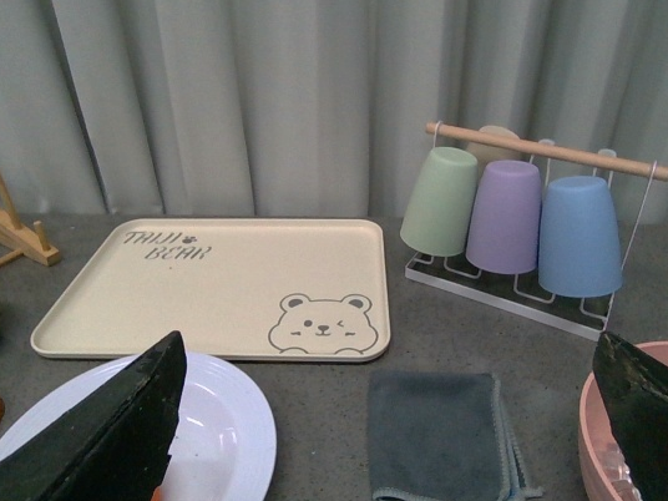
left or right: which way should the grey cloth at pixel (445, 454) move to be centred horizontally in the shot?
left
Does a forward move of 16 inches leave the gripper's fingertips short of the grey cloth at pixel (445, 454)?
no
